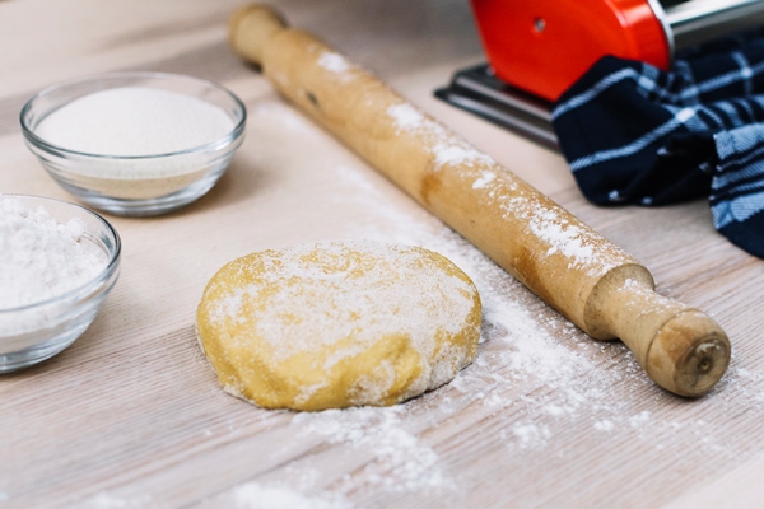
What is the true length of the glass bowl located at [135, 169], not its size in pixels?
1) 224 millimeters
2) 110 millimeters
2) 110 millimeters
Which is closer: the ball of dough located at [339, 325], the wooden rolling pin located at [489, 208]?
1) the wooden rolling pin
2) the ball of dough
2) the ball of dough
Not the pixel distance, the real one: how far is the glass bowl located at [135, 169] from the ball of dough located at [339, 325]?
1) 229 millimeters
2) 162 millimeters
2) 162 millimeters
